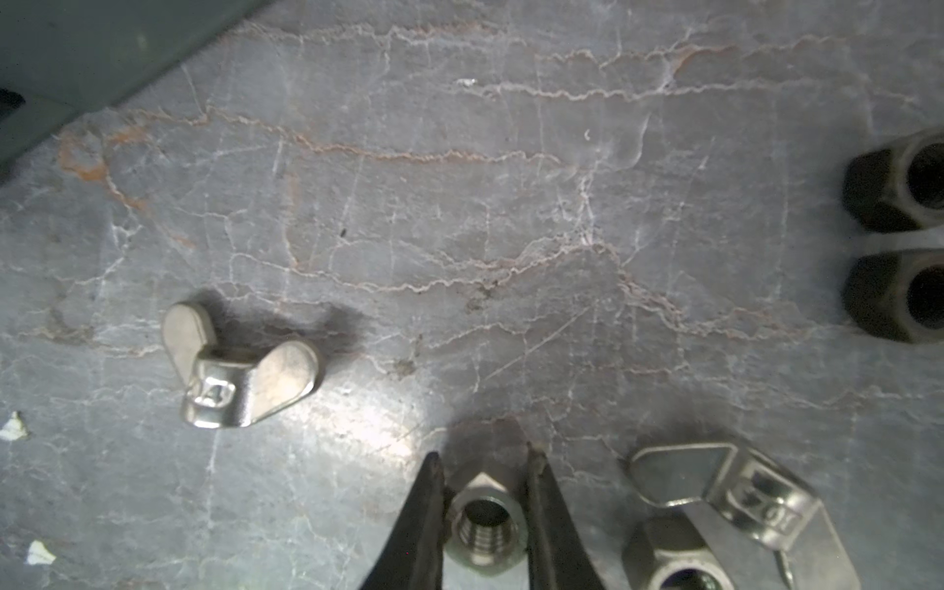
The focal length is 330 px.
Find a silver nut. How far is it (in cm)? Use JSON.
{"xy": [486, 523], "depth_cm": 9.1}
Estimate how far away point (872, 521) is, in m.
0.093
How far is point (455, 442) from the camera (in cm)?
10.0
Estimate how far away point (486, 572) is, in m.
0.083
